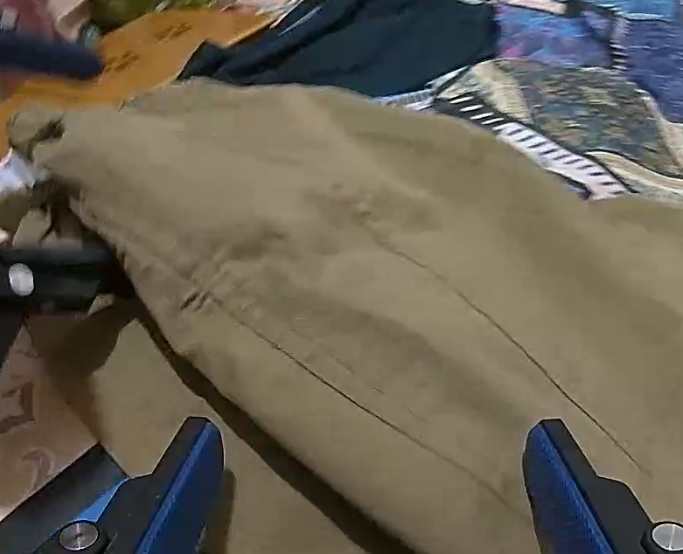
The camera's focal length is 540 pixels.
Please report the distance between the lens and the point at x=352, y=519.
12.5 centimetres.

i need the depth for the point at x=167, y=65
74.1 centimetres.

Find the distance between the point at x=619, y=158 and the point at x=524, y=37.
34.8 centimetres.

